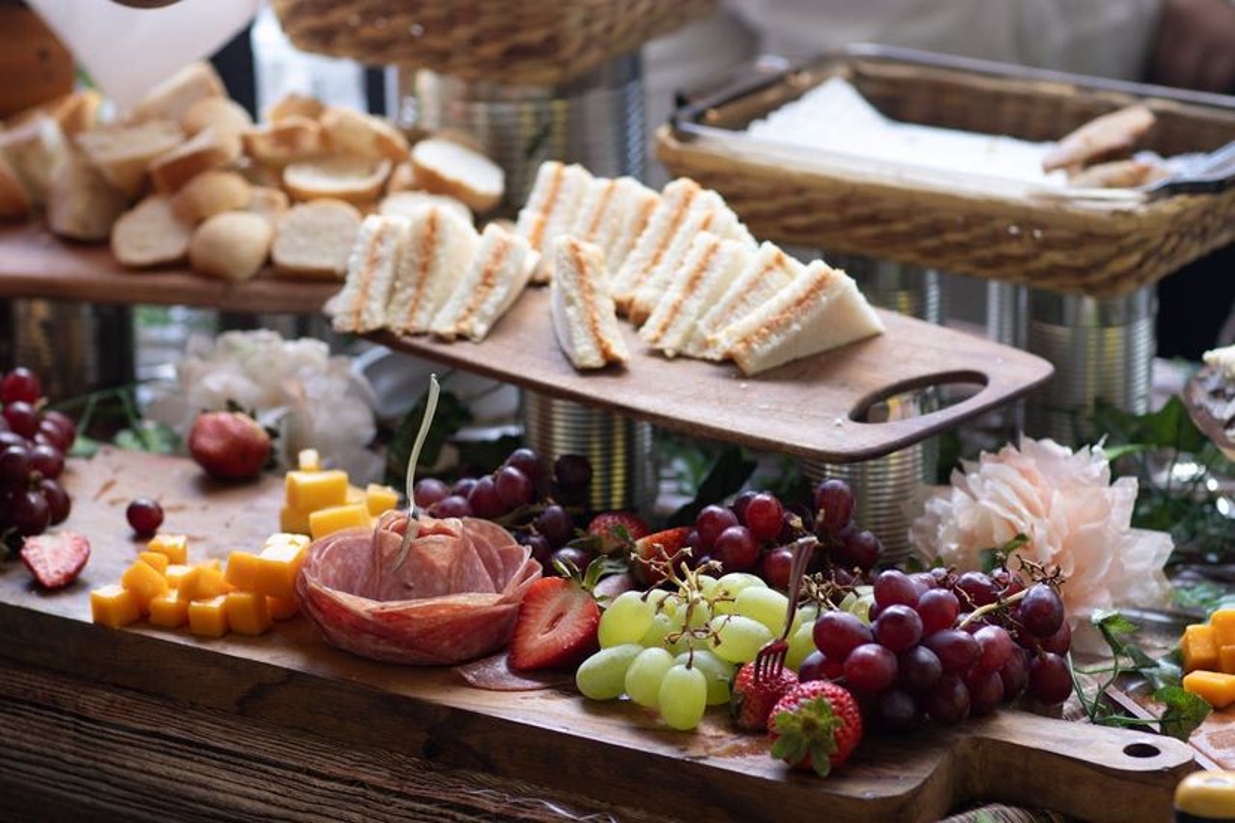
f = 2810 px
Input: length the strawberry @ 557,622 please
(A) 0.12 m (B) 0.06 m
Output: B
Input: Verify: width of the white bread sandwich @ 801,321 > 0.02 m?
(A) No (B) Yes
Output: B
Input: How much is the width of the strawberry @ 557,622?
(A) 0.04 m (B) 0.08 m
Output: A
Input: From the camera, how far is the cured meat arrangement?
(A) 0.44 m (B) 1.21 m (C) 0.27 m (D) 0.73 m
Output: B
